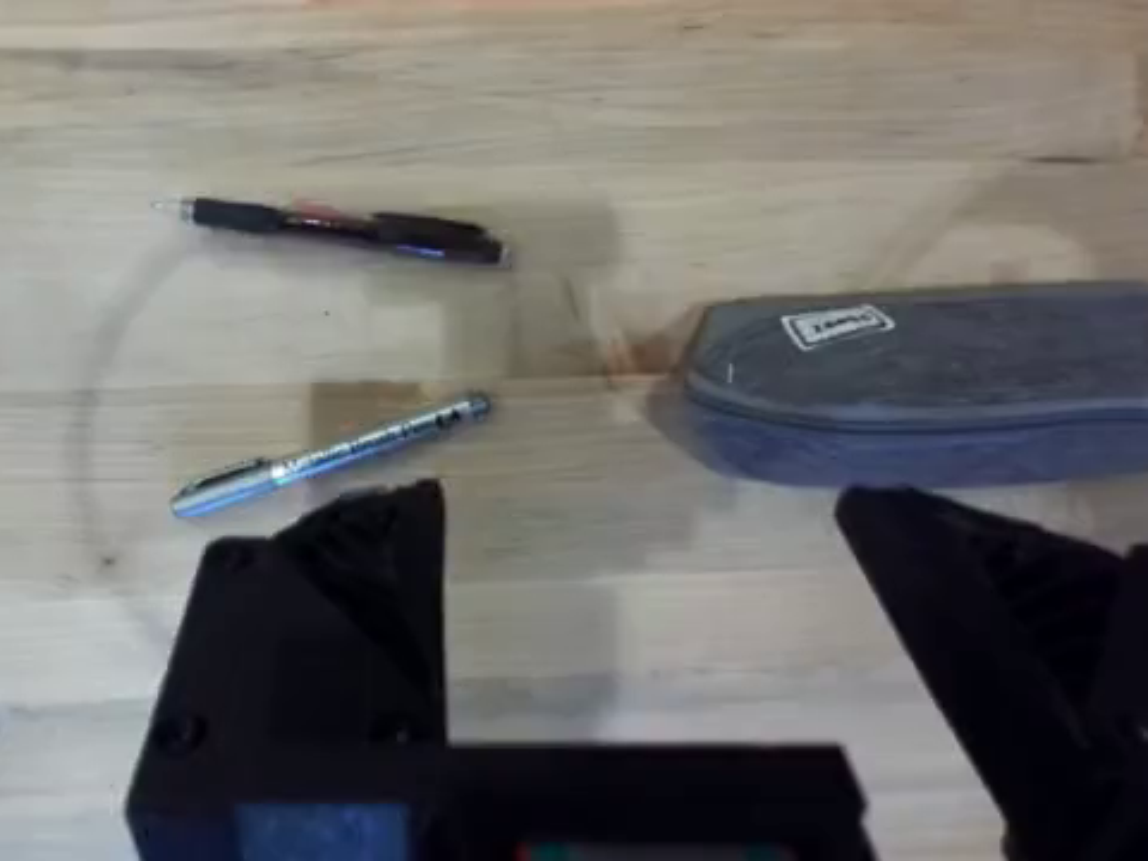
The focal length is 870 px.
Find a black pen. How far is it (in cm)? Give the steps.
Location: (340, 228)
Edge pixels: (180, 206), (503, 246)
Apparent span = √((503 − 180)² + (246 − 206)²) = 325 px
True span ≈ 13.5 cm
Distance from the camera = focal length × true span / apparent span = 870 × 13.5 / 325 = 36.1 cm
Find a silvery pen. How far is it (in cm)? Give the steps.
Location: (331, 455)
Edge pixels: (170, 505), (490, 399)
Apparent span = √((490 − 170)² + (505 − 399)²) = 337 px
True span ≈ 14.5 cm
Distance from the camera = focal length × true span / apparent span = 870 × 14.5 / 337 = 37.4 cm
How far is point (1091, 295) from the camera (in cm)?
36.7
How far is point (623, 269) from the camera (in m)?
0.378
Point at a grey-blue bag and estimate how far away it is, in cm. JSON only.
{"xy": [957, 386], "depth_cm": 30.0}
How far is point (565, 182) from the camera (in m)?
0.372
